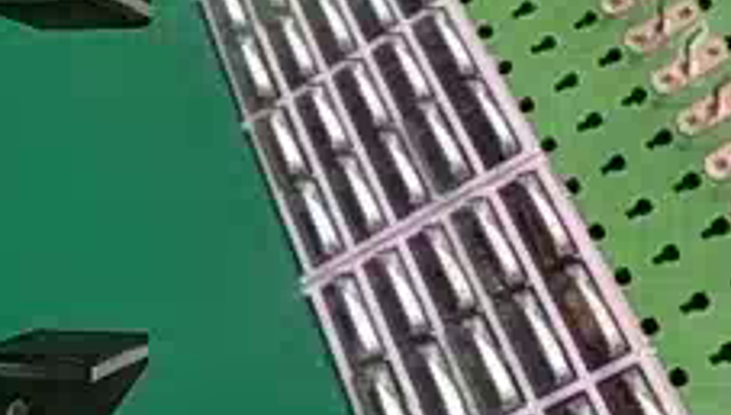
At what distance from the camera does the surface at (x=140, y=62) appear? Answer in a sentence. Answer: The camera is 56.1 cm from the surface at (x=140, y=62).
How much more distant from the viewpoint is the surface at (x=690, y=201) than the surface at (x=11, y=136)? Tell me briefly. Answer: 20.0 cm more distance.
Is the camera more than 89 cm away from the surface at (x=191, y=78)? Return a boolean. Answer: False
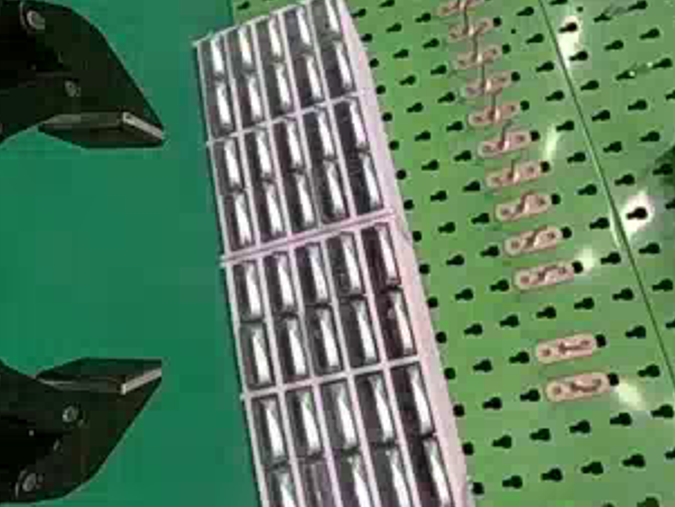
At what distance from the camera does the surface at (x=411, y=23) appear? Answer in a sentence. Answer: The camera is 77.3 cm from the surface at (x=411, y=23).
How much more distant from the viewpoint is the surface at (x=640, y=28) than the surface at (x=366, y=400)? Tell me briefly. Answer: 13.5 cm more distance.
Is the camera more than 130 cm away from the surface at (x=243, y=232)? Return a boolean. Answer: False
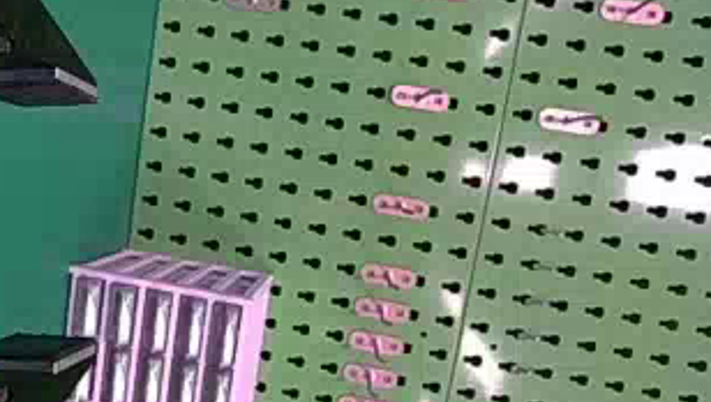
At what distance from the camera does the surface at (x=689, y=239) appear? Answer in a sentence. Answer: The camera is 70.9 cm from the surface at (x=689, y=239).
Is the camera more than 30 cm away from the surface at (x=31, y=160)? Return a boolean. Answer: True
